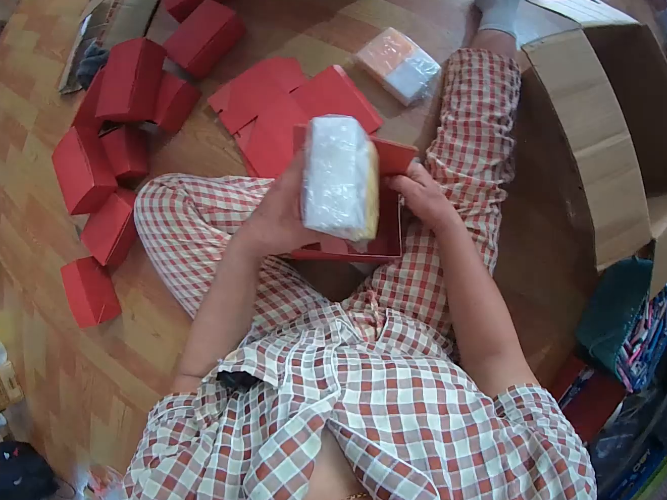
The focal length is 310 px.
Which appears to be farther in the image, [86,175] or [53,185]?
[53,185]

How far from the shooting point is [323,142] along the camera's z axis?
9.53 inches

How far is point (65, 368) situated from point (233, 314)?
2.838 feet

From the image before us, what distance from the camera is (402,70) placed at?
0.476m

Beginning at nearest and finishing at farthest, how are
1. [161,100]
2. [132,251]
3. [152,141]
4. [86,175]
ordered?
[86,175] → [161,100] → [152,141] → [132,251]

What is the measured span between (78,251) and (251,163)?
1.750 feet

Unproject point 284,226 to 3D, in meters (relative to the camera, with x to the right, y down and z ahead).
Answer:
(-0.047, -0.023, 0.291)

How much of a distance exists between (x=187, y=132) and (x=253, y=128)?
152 mm

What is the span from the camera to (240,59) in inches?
20.65

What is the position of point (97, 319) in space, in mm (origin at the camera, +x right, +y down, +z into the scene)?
(-510, 157, 519)

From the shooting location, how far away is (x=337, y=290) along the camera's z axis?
613mm

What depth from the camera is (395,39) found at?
473 millimetres

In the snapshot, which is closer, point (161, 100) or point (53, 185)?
point (161, 100)

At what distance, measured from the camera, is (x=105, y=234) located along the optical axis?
0.510 metres

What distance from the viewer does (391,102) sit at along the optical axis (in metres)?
0.540

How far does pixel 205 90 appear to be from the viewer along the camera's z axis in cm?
53.9

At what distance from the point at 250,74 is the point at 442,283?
1.689ft

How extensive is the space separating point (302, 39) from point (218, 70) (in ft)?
0.610

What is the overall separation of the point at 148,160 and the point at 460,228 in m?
0.603

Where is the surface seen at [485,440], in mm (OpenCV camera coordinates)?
(114, 140, 176)

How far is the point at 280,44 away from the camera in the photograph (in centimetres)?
51.8

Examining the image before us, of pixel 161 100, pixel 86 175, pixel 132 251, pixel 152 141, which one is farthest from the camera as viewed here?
pixel 132 251
